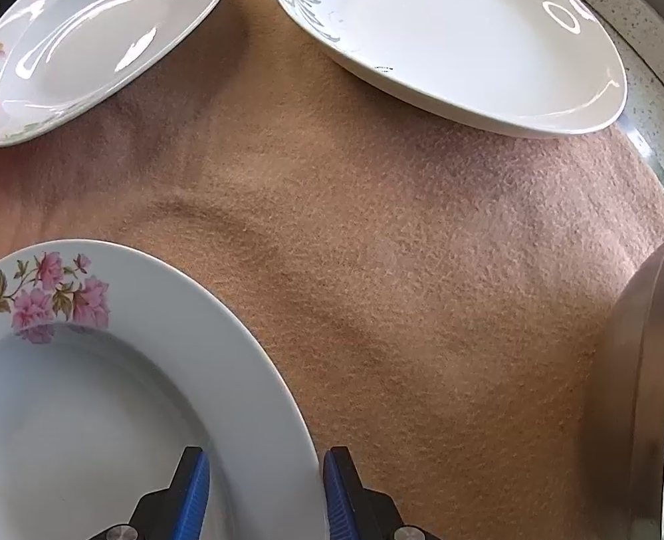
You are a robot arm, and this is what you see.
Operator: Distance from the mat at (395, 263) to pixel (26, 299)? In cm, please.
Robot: 14.0 centimetres
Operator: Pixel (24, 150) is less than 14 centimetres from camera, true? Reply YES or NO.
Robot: NO
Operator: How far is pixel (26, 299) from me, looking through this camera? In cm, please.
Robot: 12.4 centimetres
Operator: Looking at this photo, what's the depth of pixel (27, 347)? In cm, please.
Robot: 12.5 centimetres
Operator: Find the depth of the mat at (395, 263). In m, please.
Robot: 0.151 metres
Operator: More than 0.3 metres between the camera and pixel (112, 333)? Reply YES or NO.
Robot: NO
